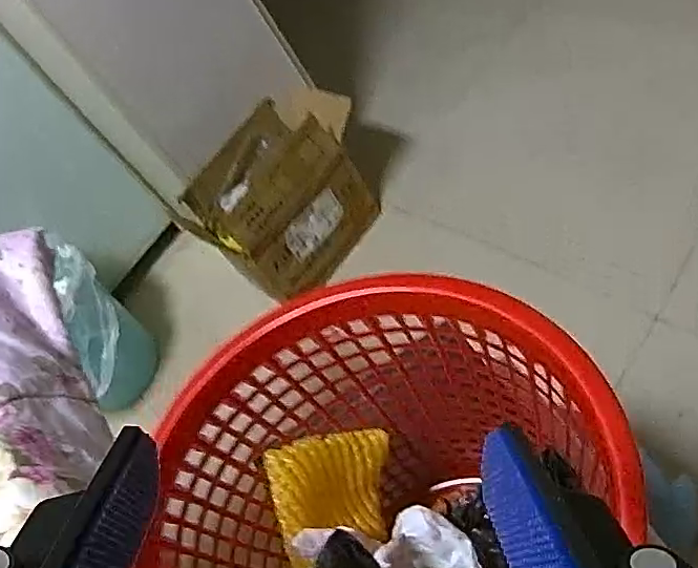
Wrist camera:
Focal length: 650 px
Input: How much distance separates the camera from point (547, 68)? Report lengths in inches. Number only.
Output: 50.3
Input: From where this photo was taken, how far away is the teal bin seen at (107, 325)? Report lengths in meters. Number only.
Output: 1.136
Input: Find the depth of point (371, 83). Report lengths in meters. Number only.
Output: 1.499
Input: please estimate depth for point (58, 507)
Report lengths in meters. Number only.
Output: 0.091
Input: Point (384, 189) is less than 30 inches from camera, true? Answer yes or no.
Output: no
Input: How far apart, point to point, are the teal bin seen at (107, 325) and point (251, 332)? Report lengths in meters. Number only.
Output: 0.944
